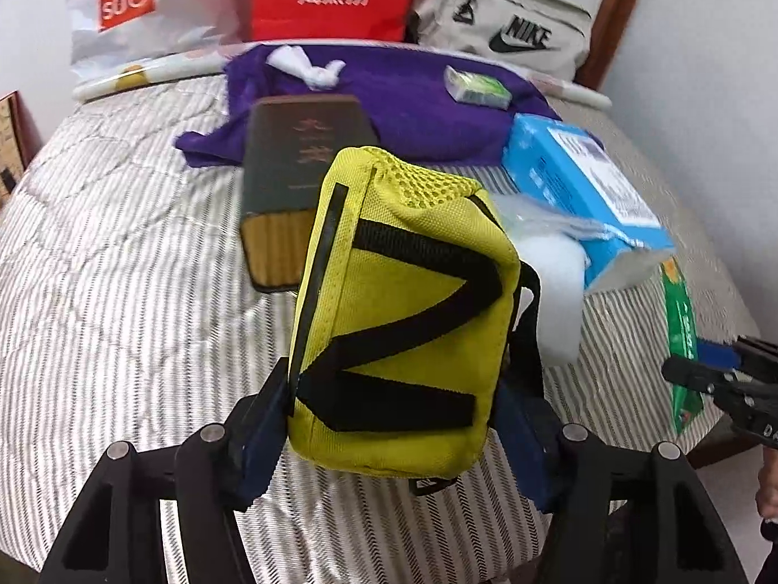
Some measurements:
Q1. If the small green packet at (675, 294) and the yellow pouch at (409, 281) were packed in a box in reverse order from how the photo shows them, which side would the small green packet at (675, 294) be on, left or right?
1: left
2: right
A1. 1

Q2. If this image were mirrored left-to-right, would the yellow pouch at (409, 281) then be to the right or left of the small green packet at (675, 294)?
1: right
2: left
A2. 1

